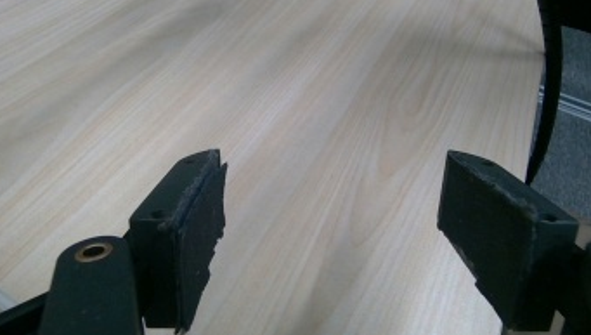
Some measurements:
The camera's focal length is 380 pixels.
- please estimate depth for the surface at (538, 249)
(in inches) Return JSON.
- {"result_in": 2.7}
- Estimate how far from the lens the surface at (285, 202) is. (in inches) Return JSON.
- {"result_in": 7.3}
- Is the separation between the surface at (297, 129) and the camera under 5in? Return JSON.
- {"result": false}
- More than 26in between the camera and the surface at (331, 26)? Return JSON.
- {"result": false}
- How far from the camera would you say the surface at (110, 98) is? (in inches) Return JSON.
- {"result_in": 8.6}
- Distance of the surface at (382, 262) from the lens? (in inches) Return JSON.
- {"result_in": 6.7}
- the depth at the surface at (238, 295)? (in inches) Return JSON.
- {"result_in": 6.2}
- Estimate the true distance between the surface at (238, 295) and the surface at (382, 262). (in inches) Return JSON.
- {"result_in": 2.6}
